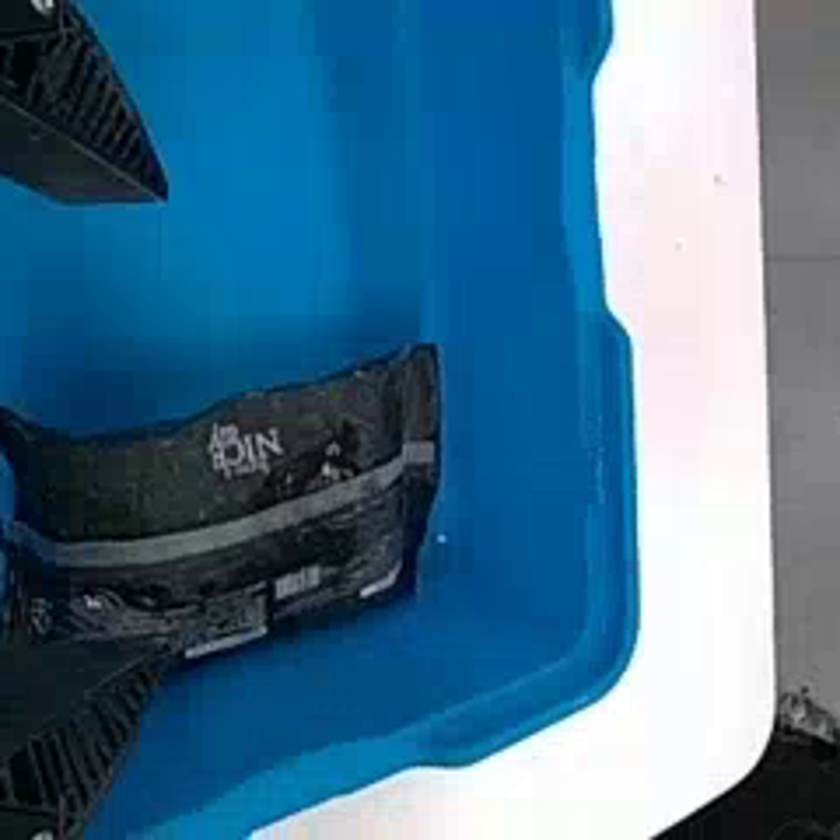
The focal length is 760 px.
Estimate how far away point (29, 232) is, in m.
0.224
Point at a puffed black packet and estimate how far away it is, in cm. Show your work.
Location: (208, 530)
Endpoints: (0, 544), (437, 484)
Size in pixels = sqrt((437 - 0)^2 + (544 - 484)^2) = 441 px
Real size: about 13.7 cm
Distance = focal length * real size / size in pixels = 760 * 13.7 / 441 = 23.6 cm
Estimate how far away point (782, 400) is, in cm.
169.0
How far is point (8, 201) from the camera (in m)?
0.221
